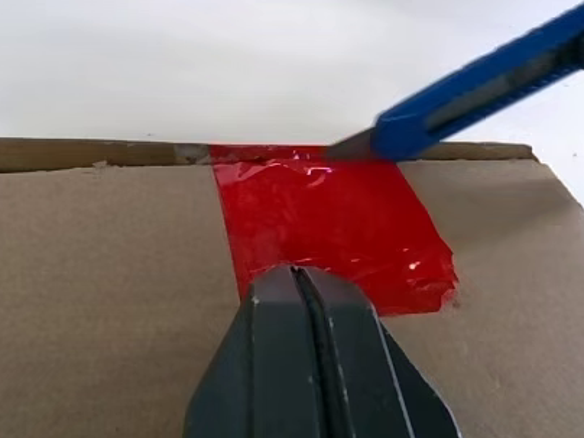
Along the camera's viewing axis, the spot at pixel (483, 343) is 4.5 inches out.
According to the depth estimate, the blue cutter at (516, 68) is 5.7 inches from the camera.
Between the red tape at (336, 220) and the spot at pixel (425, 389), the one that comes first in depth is the spot at pixel (425, 389).
